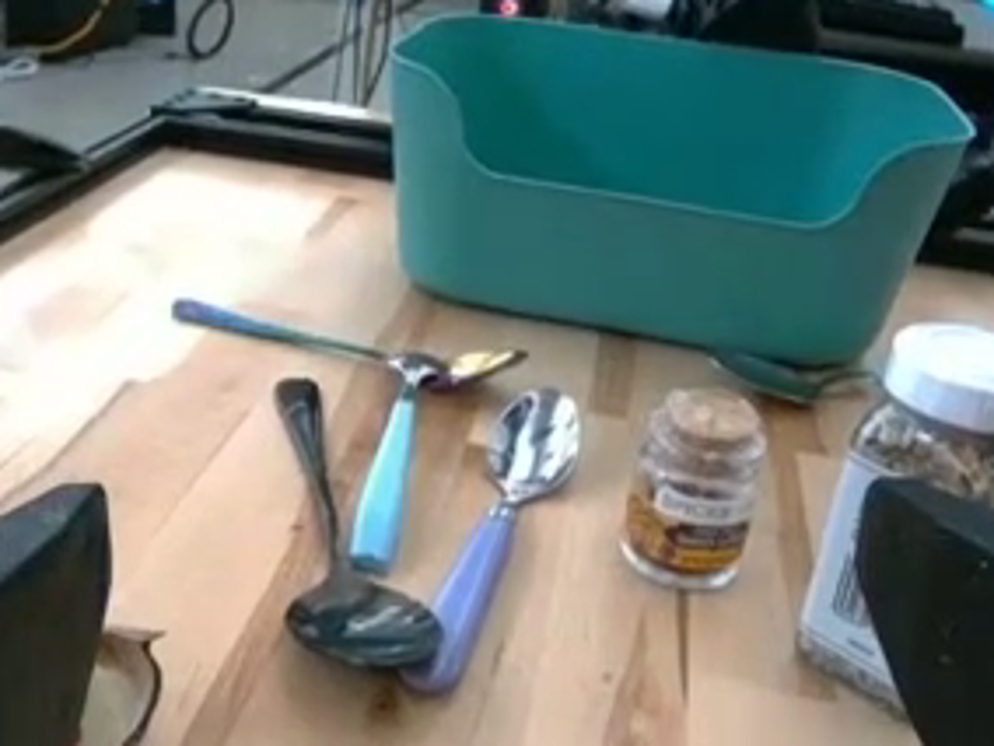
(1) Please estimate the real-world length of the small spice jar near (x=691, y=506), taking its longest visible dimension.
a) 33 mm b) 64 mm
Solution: b)
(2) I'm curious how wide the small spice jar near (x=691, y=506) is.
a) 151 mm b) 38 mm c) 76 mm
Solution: b)
